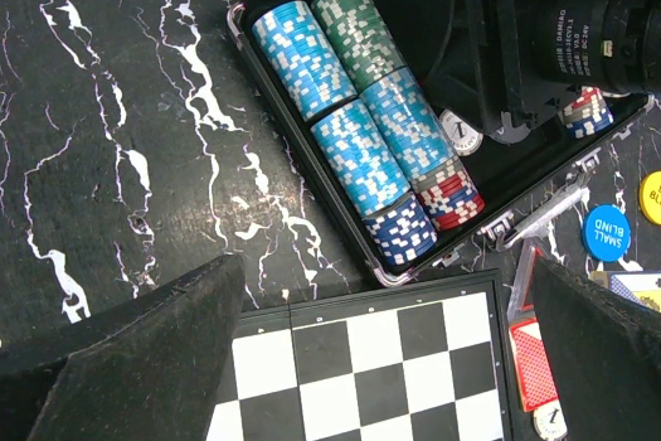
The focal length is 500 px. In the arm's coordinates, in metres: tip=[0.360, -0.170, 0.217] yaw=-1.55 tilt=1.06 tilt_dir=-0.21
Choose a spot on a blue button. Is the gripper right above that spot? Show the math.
Blue button: pixel (607, 231)
Where the gripper would land: (278, 275)
Gap right in the image ~ 0.281 m
Gap up in the image ~ 0.041 m
Image right, in the arm's axes = (cos(yaw), sin(yaw)) = (cos(-1.55), sin(-1.55)) = (0.021, -1.000)
Image up, in the arm's axes = (-sin(yaw), cos(yaw)) = (1.000, 0.021)
Move = gap right * image right + gap up * image up = 0.281 * (0.021, -1.000) + 0.041 * (1.000, 0.021) = (0.047, -0.280) m
New position = tip + move = (0.360, -0.170) + (0.047, -0.280) = (0.407, -0.450) m
Length of the move = sqrt(0.047**2 + (-0.280)**2) = 0.284 m
Lined up (within 0.02 m)? 0.284 >= 0.02, so no
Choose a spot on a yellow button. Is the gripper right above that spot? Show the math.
Yellow button: pixel (660, 194)
Where the gripper would land: (278, 275)
Gap right in the image ~ 0.348 m
Gap up in the image ~ 0.078 m
Image right, in the arm's axes = (cos(yaw), sin(yaw)) = (cos(-1.55), sin(-1.55)) = (0.021, -1.000)
Image up, in the arm's axes = (-sin(yaw), cos(yaw)) = (1.000, 0.021)
Move = gap right * image right + gap up * image up = 0.348 * (0.021, -1.000) + 0.078 * (1.000, 0.021) = (0.085, -0.346) m
New position = tip + move = (0.360, -0.170) + (0.085, -0.346) = (0.445, -0.516) m
Length of the move = sqrt(0.085**2 + (-0.346)**2) = 0.356 m
Lined up (within 0.02 m)? 0.356 >= 0.02, so no
